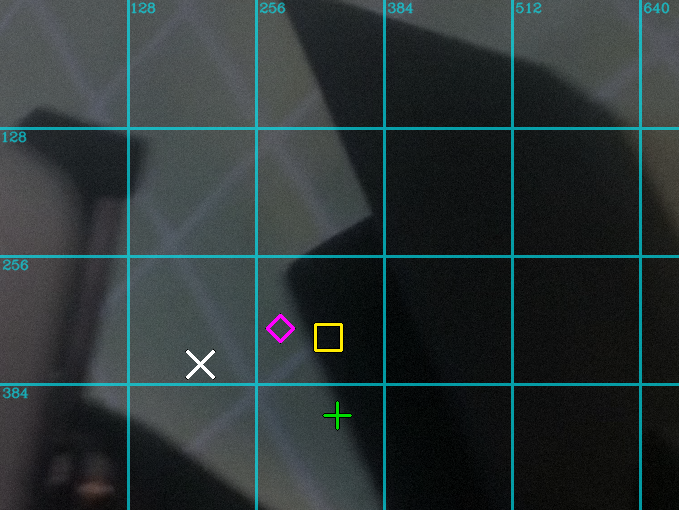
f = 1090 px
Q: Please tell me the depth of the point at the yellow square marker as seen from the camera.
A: Approximately 206 mm
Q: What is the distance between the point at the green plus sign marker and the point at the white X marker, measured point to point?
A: Approximately 43 mm
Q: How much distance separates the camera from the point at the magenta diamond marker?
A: Approximately 259 mm
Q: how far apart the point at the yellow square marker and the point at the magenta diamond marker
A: Approximately 55 mm
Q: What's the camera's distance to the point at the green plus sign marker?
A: Approximately 247 mm
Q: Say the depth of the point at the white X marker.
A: Approximately 272 mm
